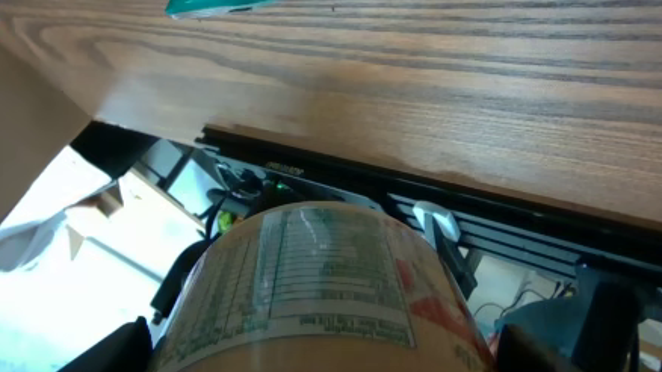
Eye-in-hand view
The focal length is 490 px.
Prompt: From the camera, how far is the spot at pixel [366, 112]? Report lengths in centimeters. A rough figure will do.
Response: 30 centimeters

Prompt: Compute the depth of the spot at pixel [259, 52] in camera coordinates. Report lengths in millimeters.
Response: 307 millimeters

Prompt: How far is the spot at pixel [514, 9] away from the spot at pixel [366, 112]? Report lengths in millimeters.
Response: 137 millimeters

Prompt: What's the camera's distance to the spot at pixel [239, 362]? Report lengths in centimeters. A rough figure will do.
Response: 7 centimeters

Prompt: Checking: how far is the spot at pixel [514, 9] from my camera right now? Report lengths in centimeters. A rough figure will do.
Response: 18 centimeters

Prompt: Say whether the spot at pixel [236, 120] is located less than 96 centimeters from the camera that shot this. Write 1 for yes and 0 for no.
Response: 1

